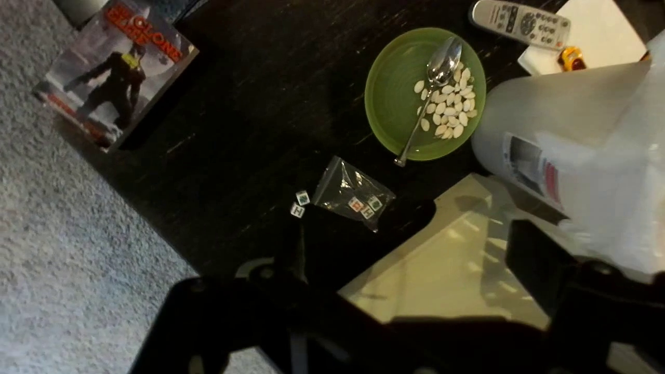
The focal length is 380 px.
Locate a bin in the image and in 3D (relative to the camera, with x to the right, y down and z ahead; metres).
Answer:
(561, 108), at (0.237, -0.085, 0.398)

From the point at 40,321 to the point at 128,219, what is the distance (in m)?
0.37

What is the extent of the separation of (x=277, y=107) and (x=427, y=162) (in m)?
0.25

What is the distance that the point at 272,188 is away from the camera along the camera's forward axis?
564 millimetres

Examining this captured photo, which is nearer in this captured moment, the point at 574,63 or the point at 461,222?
the point at 461,222

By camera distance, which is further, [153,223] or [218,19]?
[153,223]

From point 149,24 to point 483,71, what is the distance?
1.482 ft

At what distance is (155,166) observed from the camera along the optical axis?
532mm

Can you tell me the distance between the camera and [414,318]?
53.4cm

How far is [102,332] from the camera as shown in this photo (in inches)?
40.12

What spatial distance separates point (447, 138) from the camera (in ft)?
1.92

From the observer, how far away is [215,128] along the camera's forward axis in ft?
1.75

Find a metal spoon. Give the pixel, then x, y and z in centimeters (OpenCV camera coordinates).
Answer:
(443, 62), at (15.4, -18.1, 53.9)

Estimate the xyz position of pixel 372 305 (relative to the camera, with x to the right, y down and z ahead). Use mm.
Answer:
(53, 164, 541)

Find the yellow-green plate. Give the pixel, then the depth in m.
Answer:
(397, 77), 0.555 m

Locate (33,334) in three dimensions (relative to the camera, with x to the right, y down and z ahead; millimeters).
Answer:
(-788, 380, 997)

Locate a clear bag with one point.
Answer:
[337,192]

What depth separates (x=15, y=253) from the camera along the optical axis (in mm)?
937

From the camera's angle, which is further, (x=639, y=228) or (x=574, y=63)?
(x=574, y=63)

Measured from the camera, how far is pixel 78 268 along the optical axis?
3.156 ft

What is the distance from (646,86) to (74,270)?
1.16 meters
